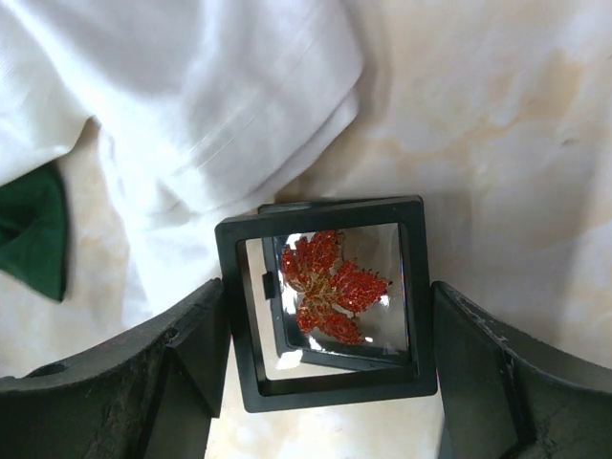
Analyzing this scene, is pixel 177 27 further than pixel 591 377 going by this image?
Yes

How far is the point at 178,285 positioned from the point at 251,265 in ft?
0.256

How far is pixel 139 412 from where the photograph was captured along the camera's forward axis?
0.260 ft

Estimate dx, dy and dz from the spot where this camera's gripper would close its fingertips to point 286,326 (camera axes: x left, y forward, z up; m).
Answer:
(0.016, 0.007, -0.015)

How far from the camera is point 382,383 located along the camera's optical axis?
141 millimetres

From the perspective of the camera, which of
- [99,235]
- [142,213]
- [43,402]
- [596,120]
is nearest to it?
[43,402]

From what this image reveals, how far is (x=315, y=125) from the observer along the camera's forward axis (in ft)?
0.459

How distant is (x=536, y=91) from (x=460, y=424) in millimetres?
102

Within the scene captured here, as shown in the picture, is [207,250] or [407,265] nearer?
[407,265]

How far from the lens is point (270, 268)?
0.497ft

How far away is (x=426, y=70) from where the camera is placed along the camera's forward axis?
0.140 m

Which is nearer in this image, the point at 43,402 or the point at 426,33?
the point at 43,402

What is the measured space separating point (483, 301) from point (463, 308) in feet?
0.125

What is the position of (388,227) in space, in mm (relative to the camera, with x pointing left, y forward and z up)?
(-28, 139, 1)

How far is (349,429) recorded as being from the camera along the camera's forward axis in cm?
18.5

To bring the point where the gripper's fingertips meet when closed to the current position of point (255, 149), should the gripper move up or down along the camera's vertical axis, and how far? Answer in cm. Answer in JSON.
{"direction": "up", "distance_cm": 4.8}

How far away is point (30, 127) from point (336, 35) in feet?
0.502

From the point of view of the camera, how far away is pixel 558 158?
0.123 meters

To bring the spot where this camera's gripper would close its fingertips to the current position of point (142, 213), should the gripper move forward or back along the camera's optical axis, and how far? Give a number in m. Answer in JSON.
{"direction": "forward", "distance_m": 0.035}

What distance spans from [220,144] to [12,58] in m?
0.093

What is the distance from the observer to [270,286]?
153mm

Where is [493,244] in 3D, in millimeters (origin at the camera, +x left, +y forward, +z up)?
(-65, 138, -5)

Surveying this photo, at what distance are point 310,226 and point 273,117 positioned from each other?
0.122 feet

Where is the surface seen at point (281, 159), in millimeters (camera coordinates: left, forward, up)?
(8, 143, 24)

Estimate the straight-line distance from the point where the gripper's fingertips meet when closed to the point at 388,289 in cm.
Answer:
2.1

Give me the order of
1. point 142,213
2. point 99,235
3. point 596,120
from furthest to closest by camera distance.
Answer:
point 99,235
point 142,213
point 596,120

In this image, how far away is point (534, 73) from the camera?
0.123 meters
